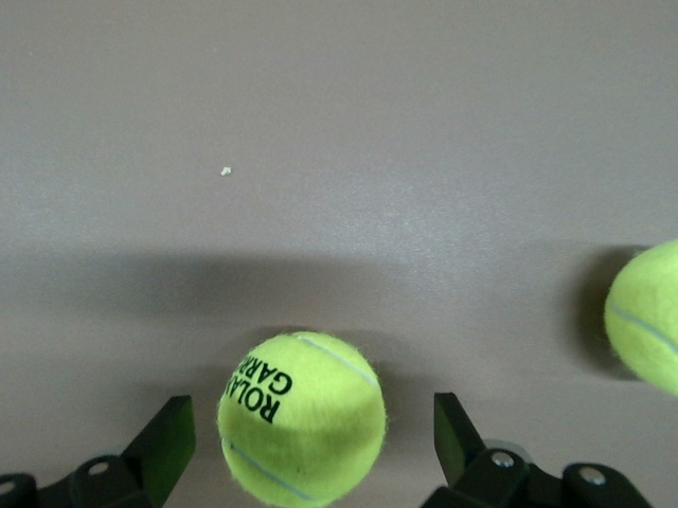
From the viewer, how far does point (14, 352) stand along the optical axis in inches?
7.68

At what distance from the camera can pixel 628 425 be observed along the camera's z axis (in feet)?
0.661

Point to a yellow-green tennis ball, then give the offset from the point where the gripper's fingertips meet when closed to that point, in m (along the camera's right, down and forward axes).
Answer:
(302, 419), offset (-0.003, -0.003, -0.023)

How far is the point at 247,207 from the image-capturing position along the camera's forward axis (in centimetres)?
19.9

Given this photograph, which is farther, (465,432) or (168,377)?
(168,377)

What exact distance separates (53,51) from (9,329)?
13.7cm

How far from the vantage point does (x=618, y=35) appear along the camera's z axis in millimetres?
204

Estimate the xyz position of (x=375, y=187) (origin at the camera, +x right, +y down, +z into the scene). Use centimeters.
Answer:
(1.7, -3.3, 20.0)

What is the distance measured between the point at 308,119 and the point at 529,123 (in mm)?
109

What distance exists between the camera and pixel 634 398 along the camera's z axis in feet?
0.662

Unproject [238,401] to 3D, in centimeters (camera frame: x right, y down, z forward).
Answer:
(-3.8, 5.3, 15.0)

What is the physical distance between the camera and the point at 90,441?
0.195 m

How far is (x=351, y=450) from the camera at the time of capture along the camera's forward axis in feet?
0.474

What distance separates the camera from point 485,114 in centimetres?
20.2

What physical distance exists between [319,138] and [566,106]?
0.124m

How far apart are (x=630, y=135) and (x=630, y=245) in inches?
2.15

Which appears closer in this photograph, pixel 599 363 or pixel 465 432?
pixel 465 432
